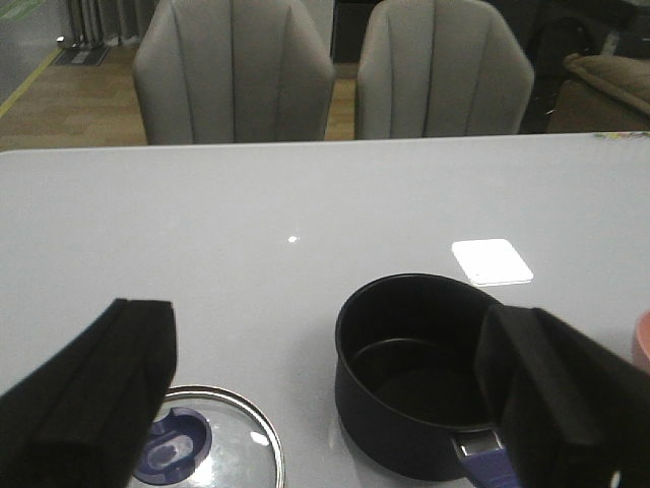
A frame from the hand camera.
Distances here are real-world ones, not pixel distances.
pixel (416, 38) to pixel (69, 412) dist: 138.8 centimeters
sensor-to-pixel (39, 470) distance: 6.7 centimeters
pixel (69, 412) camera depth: 7.3 centimeters
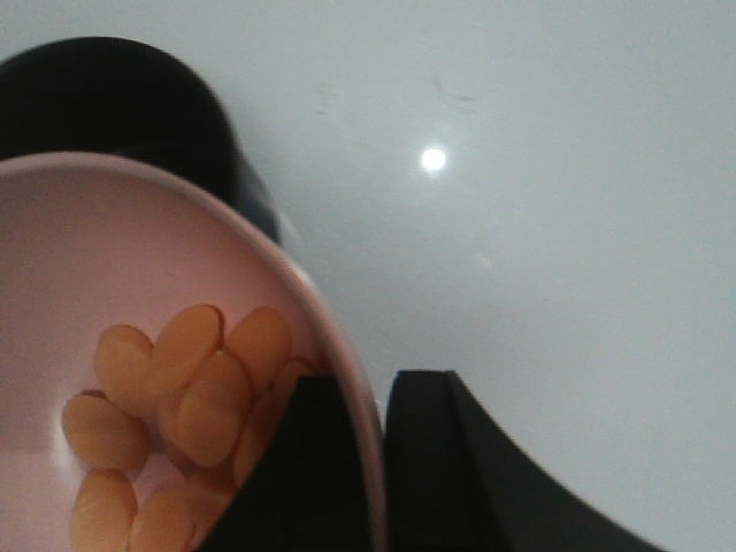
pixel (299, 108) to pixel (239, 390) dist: 25.1 centimeters
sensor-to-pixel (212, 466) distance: 15.6 centimeters
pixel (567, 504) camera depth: 7.3 centimeters
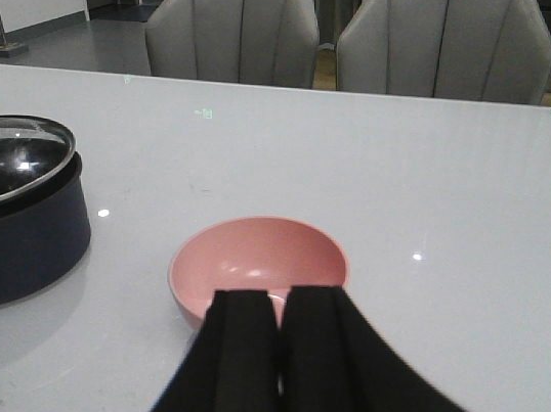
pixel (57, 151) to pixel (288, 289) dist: 24.9 centimeters
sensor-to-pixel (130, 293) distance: 44.2 centimeters
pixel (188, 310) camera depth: 33.4 centimeters
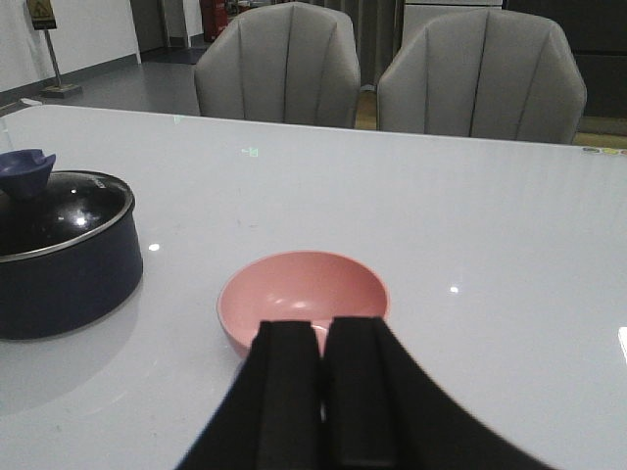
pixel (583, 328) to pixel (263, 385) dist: 42.9 centimeters
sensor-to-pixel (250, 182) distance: 71.2 centimeters
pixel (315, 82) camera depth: 137.4 centimeters
